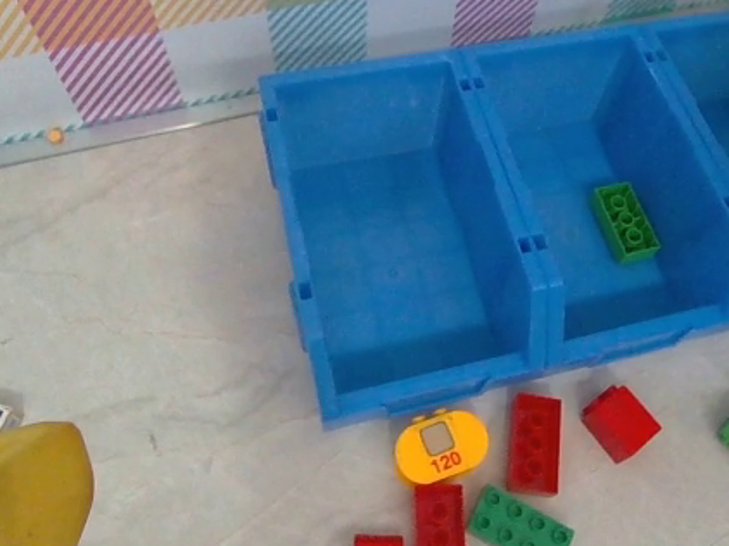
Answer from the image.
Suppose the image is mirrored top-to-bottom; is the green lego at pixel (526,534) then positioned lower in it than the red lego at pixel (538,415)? No
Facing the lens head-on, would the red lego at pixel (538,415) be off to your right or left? Left
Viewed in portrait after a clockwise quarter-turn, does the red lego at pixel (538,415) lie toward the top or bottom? Bottom
